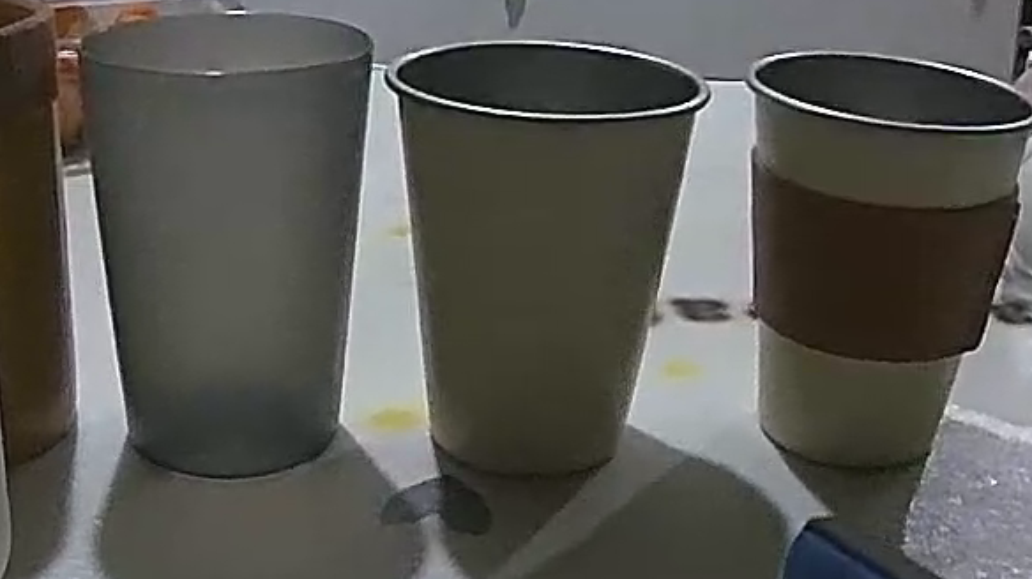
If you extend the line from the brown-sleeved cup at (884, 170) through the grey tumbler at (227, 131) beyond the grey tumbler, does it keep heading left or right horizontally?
Left
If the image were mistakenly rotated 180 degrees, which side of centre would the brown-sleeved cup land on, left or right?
Left
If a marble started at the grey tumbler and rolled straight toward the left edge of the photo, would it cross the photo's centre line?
No
